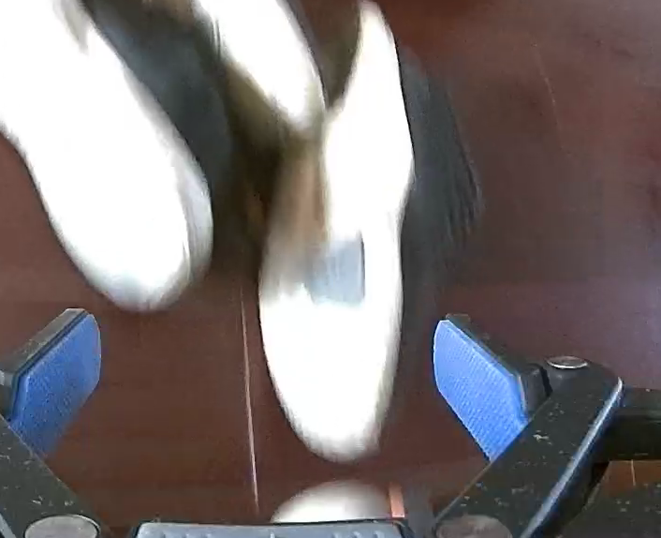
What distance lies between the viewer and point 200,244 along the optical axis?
1.020ft

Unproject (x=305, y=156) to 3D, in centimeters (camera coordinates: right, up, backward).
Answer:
(-1.4, 6.3, -38.5)

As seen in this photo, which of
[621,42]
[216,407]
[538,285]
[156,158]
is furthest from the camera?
[621,42]

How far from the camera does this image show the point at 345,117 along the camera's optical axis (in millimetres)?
378

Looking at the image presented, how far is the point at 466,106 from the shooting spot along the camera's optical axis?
20.57 inches

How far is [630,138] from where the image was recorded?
610 millimetres

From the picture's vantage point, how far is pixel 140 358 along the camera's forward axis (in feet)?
1.20

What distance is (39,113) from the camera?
32.0 cm

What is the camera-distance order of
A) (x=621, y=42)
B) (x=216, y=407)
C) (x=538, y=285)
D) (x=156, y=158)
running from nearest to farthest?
(x=156, y=158), (x=216, y=407), (x=538, y=285), (x=621, y=42)

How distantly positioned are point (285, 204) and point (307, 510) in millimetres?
172

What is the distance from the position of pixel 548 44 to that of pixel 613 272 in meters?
0.22

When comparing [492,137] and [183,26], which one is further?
[492,137]

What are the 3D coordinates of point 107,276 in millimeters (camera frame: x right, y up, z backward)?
(-108, -5, -329)

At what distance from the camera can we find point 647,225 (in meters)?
0.58

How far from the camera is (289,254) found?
1.230 feet

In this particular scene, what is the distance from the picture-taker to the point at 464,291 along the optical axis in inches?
18.43

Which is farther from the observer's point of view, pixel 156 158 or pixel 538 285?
pixel 538 285

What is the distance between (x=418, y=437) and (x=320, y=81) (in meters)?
0.22

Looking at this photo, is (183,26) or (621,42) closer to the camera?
(183,26)

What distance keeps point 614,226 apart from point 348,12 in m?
0.28

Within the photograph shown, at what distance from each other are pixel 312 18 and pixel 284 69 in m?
0.14

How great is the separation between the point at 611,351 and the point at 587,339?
28 millimetres

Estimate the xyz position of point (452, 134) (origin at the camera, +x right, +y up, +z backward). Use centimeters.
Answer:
(7.5, 8.0, -41.5)
